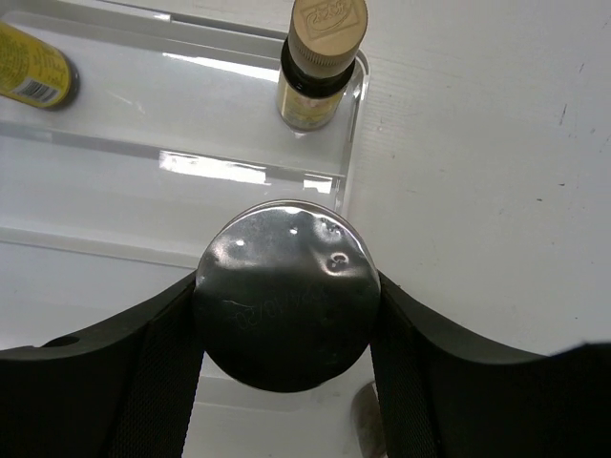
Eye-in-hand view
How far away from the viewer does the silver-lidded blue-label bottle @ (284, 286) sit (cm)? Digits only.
11.7

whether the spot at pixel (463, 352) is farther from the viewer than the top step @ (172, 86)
nope

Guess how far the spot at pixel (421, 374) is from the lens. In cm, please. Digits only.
7.8

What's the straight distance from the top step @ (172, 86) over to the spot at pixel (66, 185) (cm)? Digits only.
11.2

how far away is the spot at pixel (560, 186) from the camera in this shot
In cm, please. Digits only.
30.5

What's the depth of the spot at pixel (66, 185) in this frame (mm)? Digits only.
285

